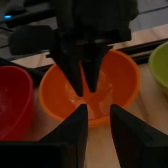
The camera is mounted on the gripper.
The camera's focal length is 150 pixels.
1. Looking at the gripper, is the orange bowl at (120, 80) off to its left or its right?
Right, that's it.
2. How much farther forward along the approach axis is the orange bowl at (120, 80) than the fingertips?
245 mm more.
